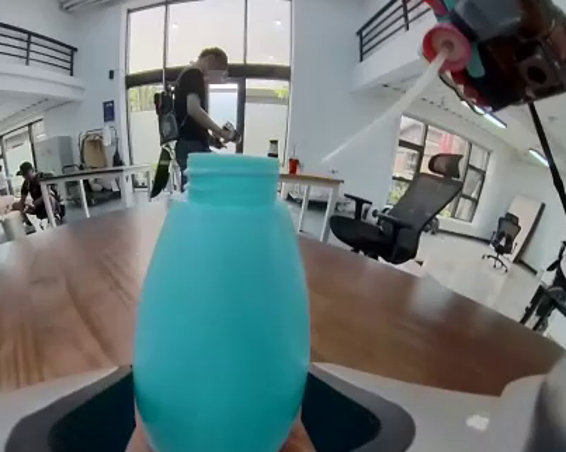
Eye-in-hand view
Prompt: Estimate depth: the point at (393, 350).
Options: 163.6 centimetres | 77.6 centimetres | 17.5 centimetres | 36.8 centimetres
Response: 17.5 centimetres

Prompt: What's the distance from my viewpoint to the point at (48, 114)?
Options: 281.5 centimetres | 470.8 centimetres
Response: 281.5 centimetres

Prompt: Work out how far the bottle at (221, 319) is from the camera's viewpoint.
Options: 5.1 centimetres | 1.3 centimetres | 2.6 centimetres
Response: 5.1 centimetres

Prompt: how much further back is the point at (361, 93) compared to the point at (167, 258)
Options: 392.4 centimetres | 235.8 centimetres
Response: 392.4 centimetres

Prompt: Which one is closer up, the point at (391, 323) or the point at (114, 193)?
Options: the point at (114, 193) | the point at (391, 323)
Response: the point at (391, 323)

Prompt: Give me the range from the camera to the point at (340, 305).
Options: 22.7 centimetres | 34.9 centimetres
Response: 22.7 centimetres

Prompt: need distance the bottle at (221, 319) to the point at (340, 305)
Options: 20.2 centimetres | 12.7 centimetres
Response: 20.2 centimetres

